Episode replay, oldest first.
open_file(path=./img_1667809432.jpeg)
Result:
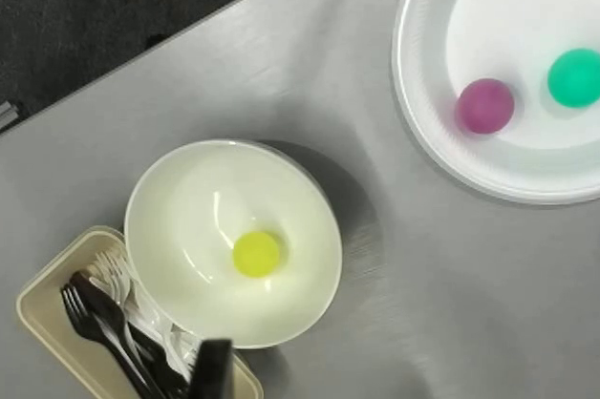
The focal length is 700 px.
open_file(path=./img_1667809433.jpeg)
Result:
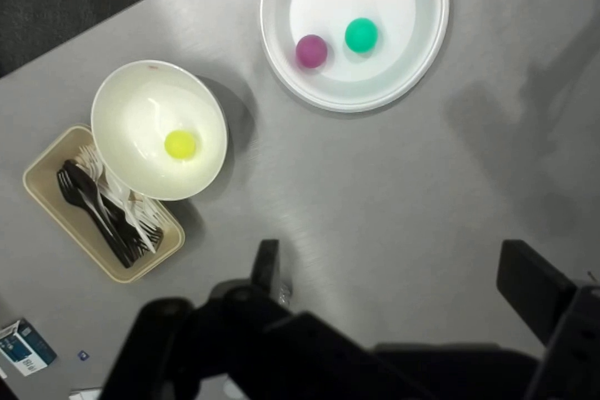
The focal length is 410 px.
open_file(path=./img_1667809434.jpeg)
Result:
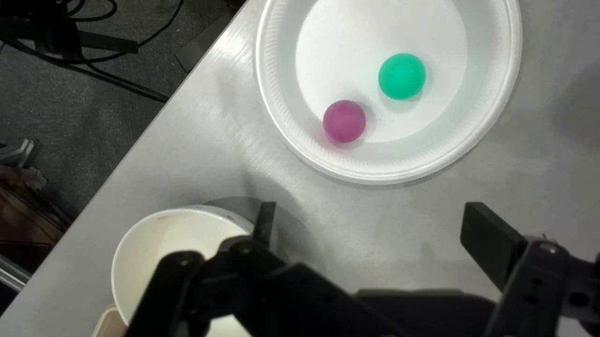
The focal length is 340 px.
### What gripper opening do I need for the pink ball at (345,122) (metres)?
0.040 m.

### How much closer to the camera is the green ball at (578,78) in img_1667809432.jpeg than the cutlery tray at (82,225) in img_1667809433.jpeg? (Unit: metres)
0.152 m.

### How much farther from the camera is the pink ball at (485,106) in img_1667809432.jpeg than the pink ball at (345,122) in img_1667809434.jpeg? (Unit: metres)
0.186 m.

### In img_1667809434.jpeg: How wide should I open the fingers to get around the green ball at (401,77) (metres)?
0.039 m.

